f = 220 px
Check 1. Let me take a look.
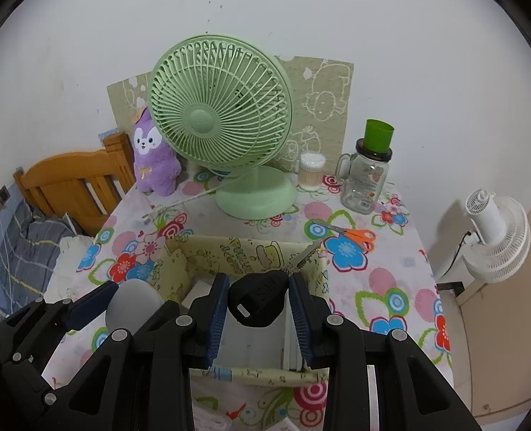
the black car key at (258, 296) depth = 11 centimeters
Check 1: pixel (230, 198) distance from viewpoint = 44 centimeters
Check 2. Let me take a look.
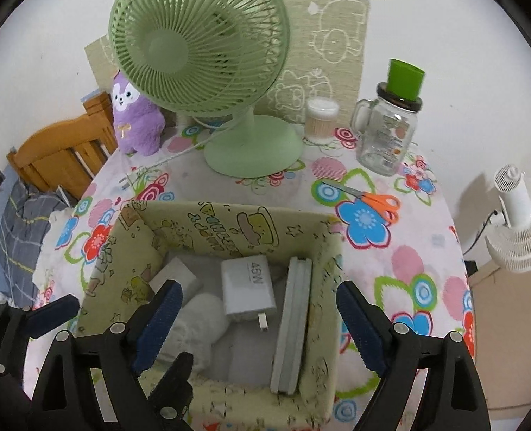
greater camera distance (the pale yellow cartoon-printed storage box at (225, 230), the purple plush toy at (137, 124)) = the purple plush toy
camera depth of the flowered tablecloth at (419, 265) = 23 centimeters
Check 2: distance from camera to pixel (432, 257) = 23 centimeters
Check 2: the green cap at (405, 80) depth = 20 centimeters
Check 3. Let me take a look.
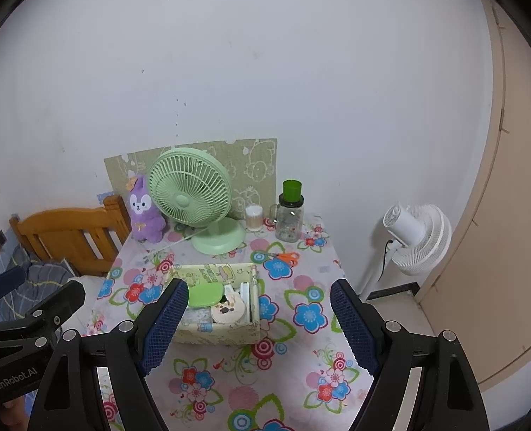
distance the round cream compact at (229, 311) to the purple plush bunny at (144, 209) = 43 centimeters
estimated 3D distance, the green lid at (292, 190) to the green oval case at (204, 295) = 35 centimeters
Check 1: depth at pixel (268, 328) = 26 centimeters
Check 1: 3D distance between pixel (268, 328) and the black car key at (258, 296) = 18 centimeters
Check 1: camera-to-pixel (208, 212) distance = 44 centimeters
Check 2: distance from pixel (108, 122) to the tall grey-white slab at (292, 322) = 57 centimeters
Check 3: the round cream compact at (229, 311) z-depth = 40 centimeters
